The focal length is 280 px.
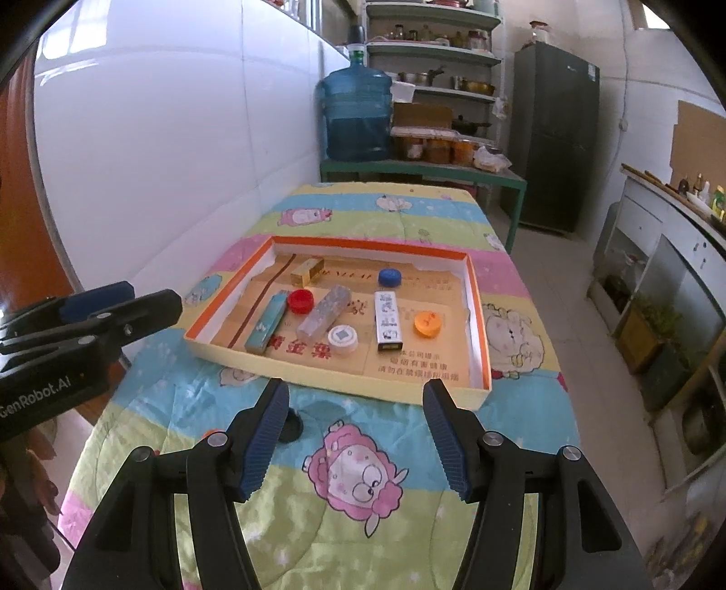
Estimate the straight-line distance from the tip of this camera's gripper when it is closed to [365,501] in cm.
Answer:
11.1

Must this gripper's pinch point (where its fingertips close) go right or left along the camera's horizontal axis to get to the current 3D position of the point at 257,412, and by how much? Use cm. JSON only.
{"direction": "left", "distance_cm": 3.7}

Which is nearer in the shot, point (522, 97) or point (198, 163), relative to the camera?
point (198, 163)

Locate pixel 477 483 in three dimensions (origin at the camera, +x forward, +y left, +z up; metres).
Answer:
(0.060, -0.032, -0.046)

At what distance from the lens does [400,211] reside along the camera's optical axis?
567 mm

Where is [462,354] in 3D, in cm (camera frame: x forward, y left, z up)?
(27.2, -10.7, -4.5)

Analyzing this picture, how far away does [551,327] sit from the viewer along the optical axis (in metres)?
1.017

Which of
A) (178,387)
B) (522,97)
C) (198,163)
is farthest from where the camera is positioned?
(522,97)

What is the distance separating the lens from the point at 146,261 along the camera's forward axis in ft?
0.951

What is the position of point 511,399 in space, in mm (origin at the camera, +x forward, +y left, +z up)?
(229, -146, -85)

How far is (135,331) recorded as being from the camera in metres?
0.098

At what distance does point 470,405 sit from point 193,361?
28.2 centimetres

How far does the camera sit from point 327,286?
0.359 metres

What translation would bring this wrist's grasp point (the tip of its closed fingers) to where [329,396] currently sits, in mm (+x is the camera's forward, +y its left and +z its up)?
(108, 26, -39)

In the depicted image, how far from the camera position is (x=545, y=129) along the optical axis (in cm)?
127.8

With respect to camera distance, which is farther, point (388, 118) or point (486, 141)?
point (486, 141)

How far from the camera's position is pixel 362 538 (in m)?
0.148

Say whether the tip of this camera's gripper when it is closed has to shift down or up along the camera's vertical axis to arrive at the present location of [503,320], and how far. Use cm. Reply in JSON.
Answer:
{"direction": "up", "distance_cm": 2.5}

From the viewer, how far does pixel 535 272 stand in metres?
1.337

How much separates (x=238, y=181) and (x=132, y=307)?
47.9 centimetres

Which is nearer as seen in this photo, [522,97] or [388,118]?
[388,118]

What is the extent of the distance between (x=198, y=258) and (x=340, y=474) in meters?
0.389

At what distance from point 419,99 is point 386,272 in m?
2.097

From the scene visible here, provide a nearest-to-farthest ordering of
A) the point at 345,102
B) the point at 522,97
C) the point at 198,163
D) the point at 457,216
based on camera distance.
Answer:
1. the point at 198,163
2. the point at 457,216
3. the point at 345,102
4. the point at 522,97

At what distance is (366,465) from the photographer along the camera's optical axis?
0.629ft

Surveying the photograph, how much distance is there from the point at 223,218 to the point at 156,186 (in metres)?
0.177

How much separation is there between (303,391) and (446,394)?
169 millimetres
